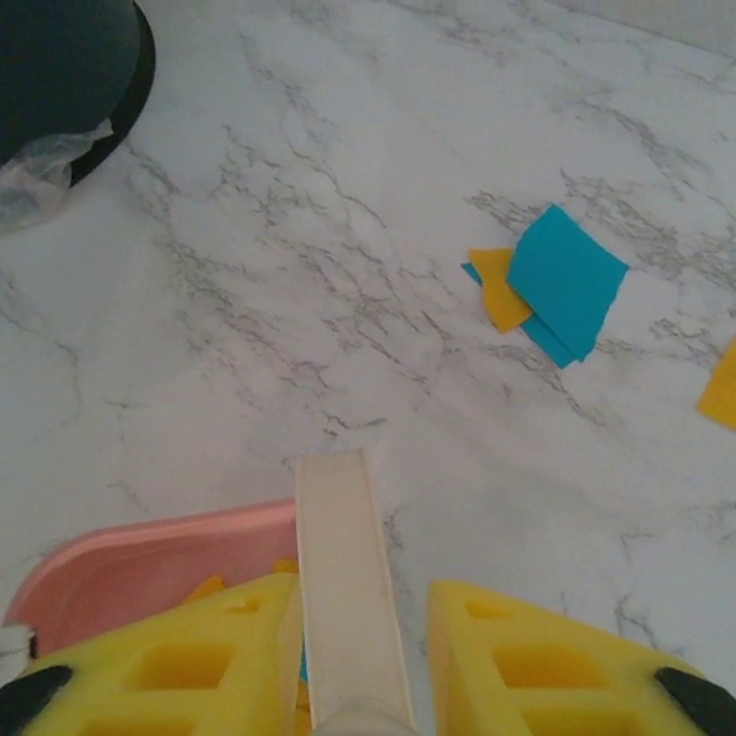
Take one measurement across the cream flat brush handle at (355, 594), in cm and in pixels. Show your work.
True span: about 1.3 cm
Edges: (300, 599), (391, 592)
Apparent span = sqrt((391 - 300)^2 + (599 - 592)^2) = 91 px
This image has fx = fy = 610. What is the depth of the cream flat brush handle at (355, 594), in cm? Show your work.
Distance from the camera = focal length * true span / apparent span = 610 * 1.3 / 91 = 8.7 cm
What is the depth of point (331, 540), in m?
0.093
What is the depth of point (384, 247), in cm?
32.3
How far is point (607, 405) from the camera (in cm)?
28.4
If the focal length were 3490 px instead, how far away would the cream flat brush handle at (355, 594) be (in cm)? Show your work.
Distance from the camera = focal length * true span / apparent span = 3490 * 1.3 / 91 = 49.9 cm
